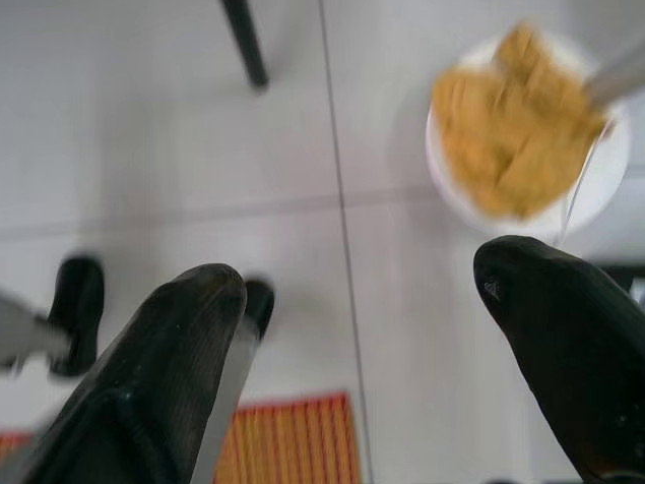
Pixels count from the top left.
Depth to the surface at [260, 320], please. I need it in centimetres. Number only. 61.1
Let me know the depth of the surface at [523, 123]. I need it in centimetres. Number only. 53.0
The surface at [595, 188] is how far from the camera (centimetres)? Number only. 58.3
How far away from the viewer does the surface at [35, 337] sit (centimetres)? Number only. 51.2
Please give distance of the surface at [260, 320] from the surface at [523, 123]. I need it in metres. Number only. 0.453
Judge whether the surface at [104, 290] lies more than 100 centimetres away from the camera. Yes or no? no
